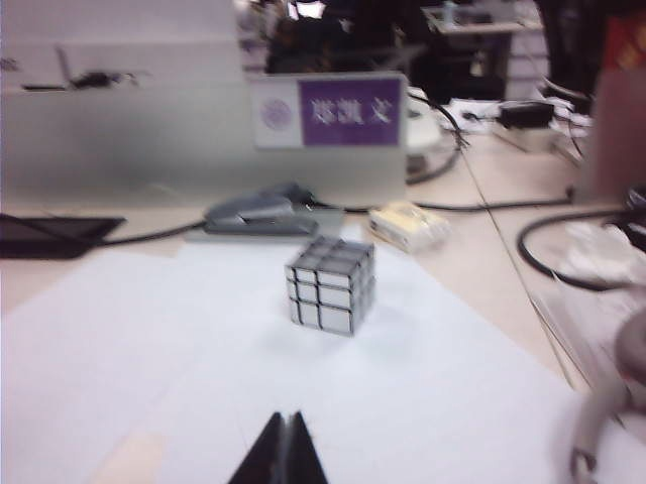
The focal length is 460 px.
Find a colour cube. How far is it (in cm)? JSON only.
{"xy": [330, 276], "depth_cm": 35.6}
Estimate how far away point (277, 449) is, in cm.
8.5
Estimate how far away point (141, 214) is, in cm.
63.4
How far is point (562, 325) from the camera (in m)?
0.372
